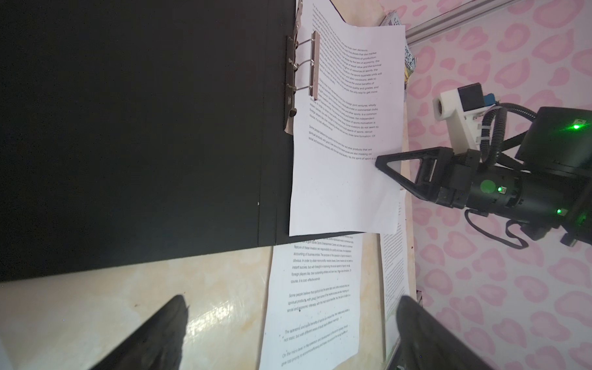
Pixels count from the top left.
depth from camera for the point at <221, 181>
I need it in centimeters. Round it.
16cm or so.
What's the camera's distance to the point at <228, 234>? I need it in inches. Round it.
Roughly 7in from the viewpoint.
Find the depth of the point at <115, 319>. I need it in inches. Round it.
Depth: 4in.
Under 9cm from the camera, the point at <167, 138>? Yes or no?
no
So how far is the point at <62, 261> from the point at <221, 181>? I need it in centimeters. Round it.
Roughly 9cm in a straight line.
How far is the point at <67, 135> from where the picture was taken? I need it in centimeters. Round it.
That's 10cm.
